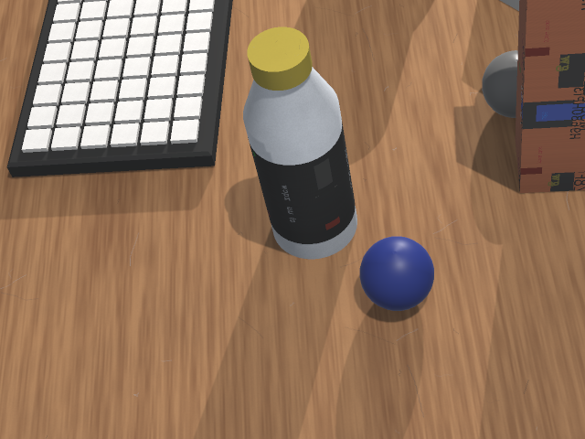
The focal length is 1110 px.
From the point at (98, 128), how far is the ball located at (397, 273) (millimetres)? Number only.
227

I need to know if the point at (542, 58) is closer than 1000 millimeters to the camera. Write 1 for yes and 0 for no.
1

closer one? the point at (98, 128) / the bottle located at (298, 146)
bottle located at (298, 146)

Of the point at (236, 154) and the ball located at (397, 273), which lies nearer to the camera?
ball located at (397, 273)

Please tell me the depth of the point at (535, 176) as seen from the camera. I need it in millimetres. Number only.
624

Is the point at (124, 83) at less than 460 millimeters from the camera? Write 1 for yes and 0 for no.
0

